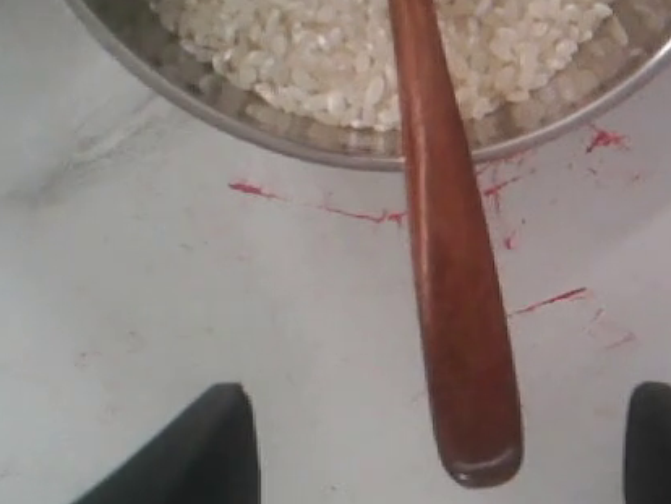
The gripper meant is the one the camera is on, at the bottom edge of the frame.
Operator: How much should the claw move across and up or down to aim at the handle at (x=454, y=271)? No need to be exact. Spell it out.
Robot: Zero inches right and one inch up
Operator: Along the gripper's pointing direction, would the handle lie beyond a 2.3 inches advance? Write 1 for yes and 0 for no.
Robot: 0
